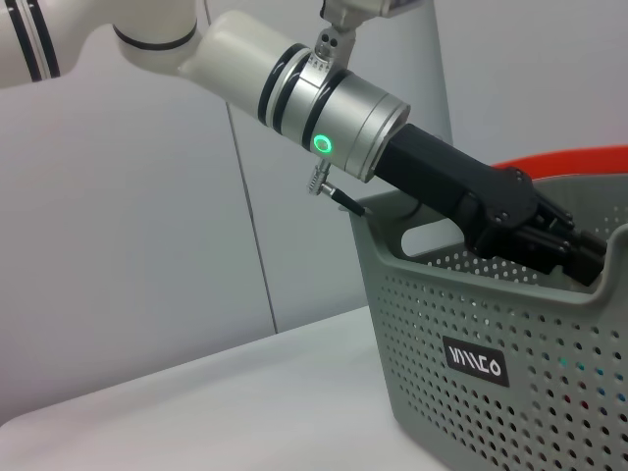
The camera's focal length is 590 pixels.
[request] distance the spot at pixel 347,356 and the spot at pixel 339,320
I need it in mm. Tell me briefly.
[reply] Best guess: 141 mm.
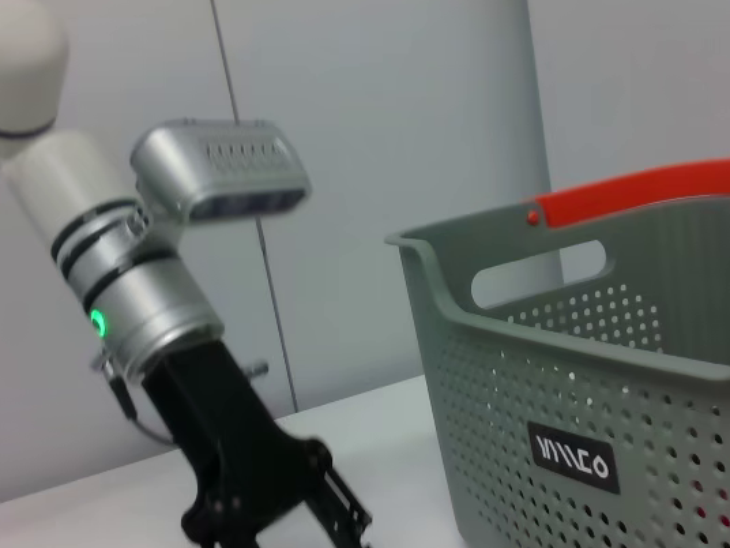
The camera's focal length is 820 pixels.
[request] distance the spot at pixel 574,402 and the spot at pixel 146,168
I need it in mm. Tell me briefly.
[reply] Best guess: 250 mm.
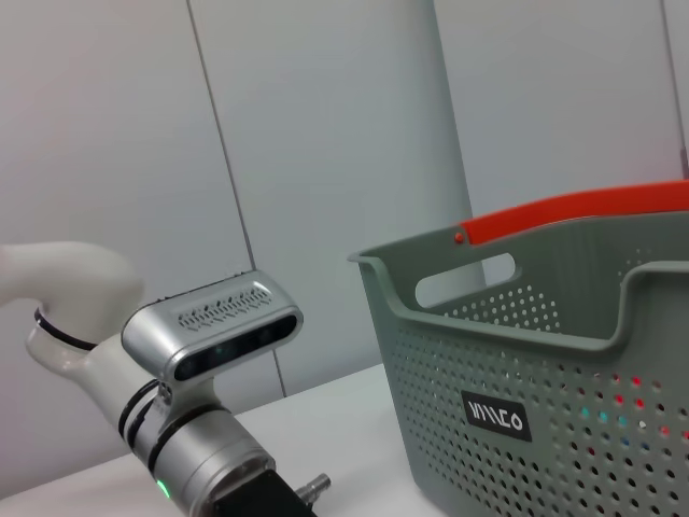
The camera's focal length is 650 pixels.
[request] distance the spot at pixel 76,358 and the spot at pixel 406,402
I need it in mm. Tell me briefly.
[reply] Best guess: 263 mm.
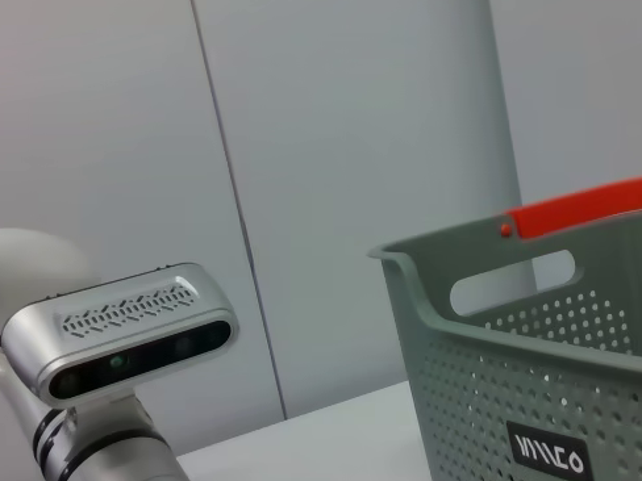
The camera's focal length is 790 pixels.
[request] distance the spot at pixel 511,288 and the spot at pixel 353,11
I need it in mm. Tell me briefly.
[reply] Best guess: 380 mm.
